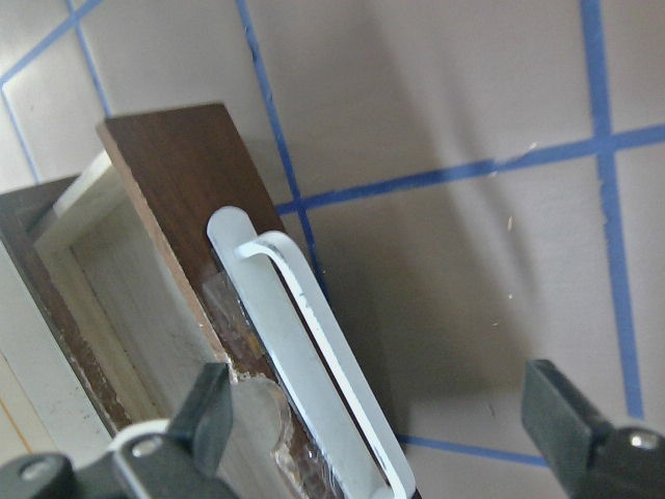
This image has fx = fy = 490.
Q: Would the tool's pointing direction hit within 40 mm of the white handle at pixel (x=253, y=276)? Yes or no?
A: no
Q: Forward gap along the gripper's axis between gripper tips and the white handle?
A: 91 mm
